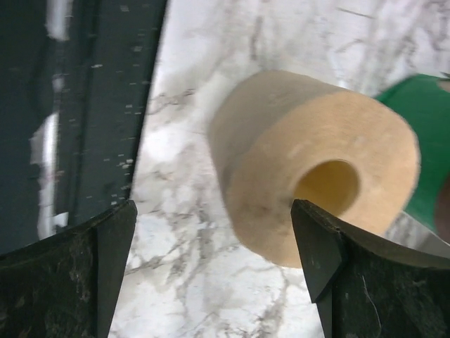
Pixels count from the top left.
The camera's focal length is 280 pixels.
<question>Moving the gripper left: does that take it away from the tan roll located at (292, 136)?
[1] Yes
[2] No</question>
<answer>1</answer>
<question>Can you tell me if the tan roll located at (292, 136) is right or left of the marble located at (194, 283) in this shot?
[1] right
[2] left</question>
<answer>1</answer>
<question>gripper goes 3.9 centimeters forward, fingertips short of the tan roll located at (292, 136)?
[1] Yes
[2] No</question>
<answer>2</answer>
